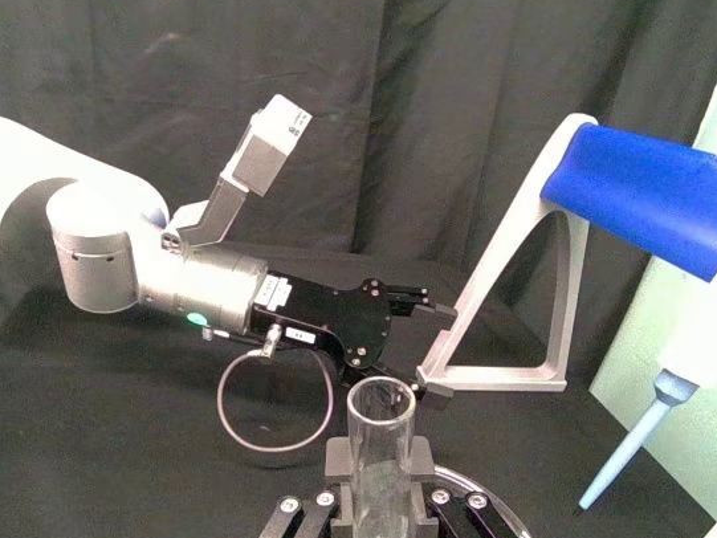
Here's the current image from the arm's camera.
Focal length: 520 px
### The spot at (603, 212) and the spot at (271, 249): which one is nearer to the camera?
The spot at (603, 212)

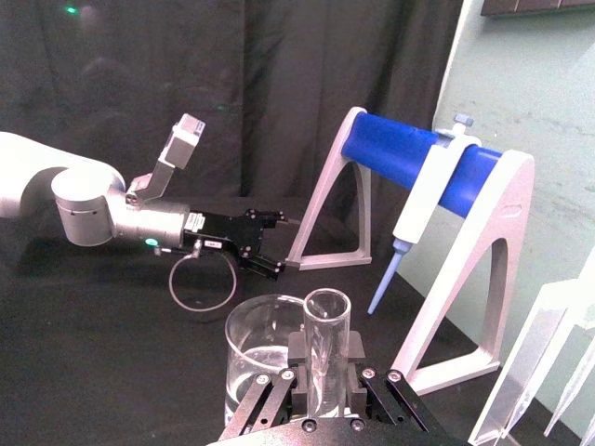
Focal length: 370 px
### The spot at (297, 398) and the spot at (126, 268): which one is nearer to the camera?
The spot at (297, 398)

